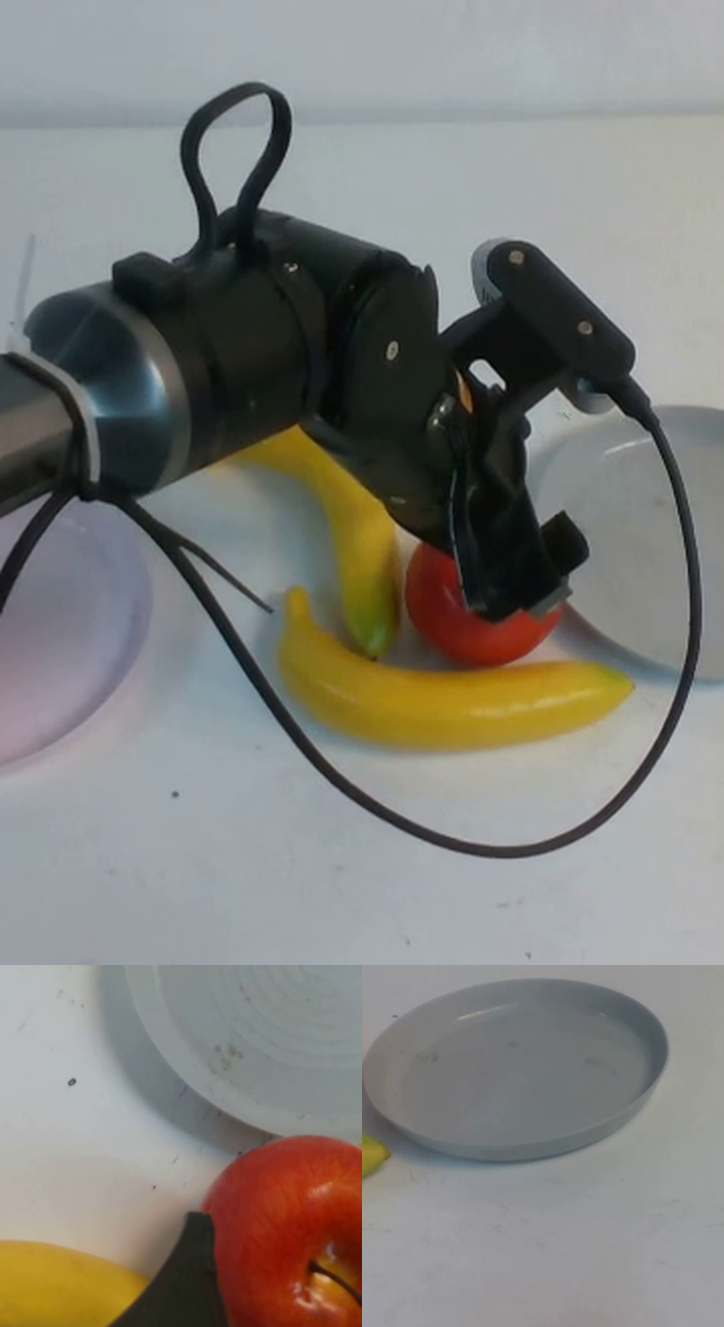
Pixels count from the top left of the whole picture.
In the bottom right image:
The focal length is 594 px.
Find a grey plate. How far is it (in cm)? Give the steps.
Pixel: (516, 1071)
Edge pixels: (364, 1090), (667, 1052)
Size in the image = sqrt((667 - 364)**2 + (1090 - 1052)**2) = 305 px
Actual size ~ 18.1 cm
Depth = focal length * actual size / size in the image = 594 * 18.1 / 305 = 35.3 cm
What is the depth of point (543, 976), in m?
0.48
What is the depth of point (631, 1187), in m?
0.30
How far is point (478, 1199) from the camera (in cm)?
30.0
